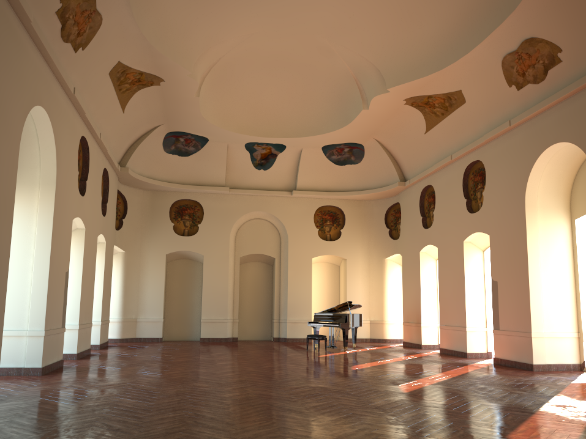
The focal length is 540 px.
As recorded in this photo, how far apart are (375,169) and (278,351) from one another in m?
7.58

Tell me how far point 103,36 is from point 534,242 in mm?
9824

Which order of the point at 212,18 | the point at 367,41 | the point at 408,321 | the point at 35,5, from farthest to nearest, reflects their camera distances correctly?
the point at 408,321 → the point at 367,41 → the point at 212,18 → the point at 35,5

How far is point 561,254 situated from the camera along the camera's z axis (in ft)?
38.6

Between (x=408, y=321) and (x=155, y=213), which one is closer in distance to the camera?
(x=408, y=321)

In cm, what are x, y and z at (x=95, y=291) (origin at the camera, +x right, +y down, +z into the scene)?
(-563, 207, 1544)

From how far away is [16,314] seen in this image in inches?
383

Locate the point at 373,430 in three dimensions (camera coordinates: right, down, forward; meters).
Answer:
(0.84, 2.20, 5.62)

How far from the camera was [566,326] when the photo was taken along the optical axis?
11506 mm

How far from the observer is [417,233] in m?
17.5

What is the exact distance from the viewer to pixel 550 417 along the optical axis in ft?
21.0

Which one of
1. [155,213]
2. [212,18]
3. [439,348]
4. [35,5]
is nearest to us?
[35,5]

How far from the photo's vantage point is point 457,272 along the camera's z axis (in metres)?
14.7

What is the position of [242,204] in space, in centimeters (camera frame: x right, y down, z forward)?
(-184, -55, 1988)

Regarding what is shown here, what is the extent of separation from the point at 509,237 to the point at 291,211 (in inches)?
367

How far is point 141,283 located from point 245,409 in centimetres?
1301

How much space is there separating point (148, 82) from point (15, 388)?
8065 mm

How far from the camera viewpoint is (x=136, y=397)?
24.6ft

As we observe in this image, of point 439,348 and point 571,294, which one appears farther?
point 439,348

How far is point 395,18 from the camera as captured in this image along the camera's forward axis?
41.8 feet

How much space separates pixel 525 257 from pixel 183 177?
11838 millimetres

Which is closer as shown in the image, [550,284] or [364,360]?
[550,284]

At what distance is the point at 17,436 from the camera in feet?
17.1
